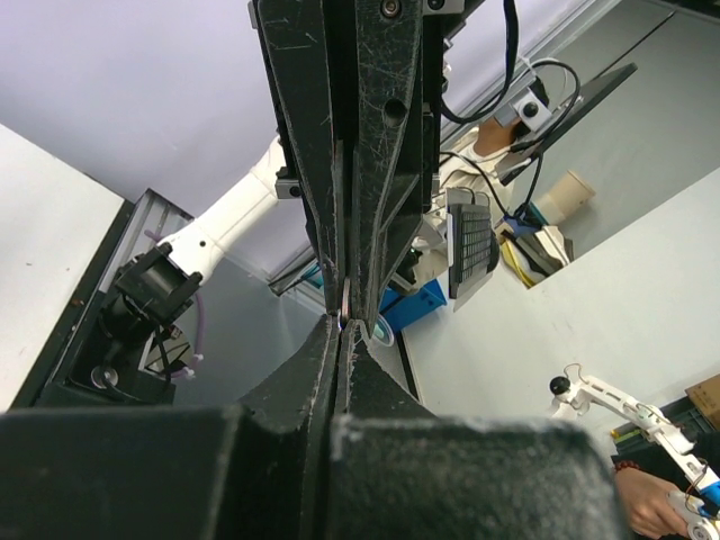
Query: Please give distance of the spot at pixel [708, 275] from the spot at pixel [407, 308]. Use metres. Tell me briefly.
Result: 1.49 m or so.
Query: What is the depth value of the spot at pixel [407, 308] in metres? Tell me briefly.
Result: I'd estimate 2.73 m.
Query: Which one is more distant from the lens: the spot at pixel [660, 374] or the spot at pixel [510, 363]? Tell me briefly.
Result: The more distant is the spot at pixel [510, 363].
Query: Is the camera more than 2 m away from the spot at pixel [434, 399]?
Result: yep
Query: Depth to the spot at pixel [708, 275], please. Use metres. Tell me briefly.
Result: It's 1.97 m away.
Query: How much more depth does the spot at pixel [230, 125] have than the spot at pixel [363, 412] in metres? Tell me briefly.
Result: Around 0.63 m deeper.
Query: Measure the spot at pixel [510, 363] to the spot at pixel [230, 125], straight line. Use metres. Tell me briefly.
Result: It comes to 2.13 m.
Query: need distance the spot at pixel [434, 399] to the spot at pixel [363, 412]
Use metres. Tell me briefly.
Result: approx 2.69 m
